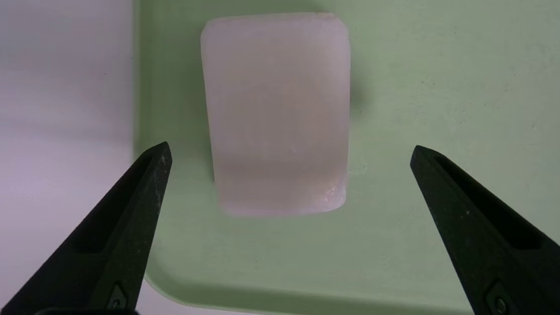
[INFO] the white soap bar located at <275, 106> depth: 0.133 m.
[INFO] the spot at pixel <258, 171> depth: 0.141 m.
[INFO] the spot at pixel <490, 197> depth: 0.093 m.
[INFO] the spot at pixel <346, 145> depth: 0.141 m.
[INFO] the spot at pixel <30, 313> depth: 0.058 m.
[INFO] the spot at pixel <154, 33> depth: 0.149 m.
